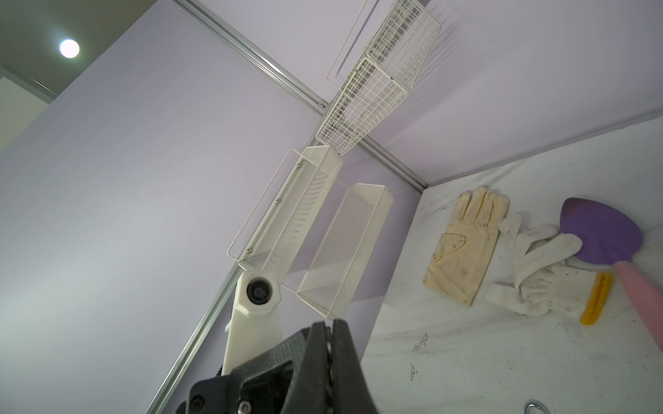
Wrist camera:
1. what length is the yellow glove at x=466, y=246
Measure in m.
0.232 m.
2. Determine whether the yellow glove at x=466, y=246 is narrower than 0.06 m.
No.
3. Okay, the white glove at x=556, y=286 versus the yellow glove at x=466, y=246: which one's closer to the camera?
The white glove.
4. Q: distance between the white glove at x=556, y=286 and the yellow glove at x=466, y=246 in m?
0.178 m.
